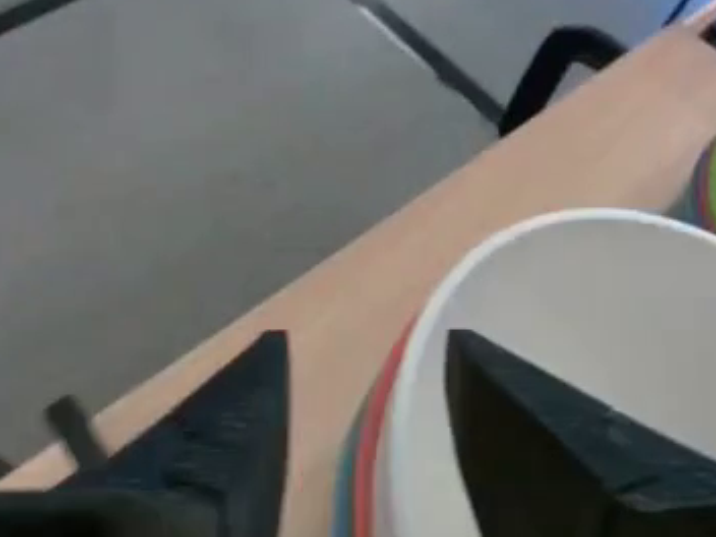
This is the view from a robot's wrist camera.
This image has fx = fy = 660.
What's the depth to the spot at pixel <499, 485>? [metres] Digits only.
0.087
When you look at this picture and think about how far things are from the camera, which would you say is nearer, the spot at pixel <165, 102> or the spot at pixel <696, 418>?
spot at pixel <696, 418>
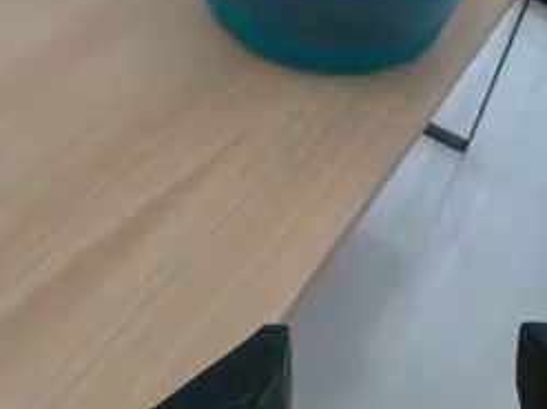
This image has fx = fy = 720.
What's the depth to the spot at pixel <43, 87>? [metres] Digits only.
0.259
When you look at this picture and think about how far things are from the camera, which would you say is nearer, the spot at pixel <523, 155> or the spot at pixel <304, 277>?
spot at pixel <304, 277>
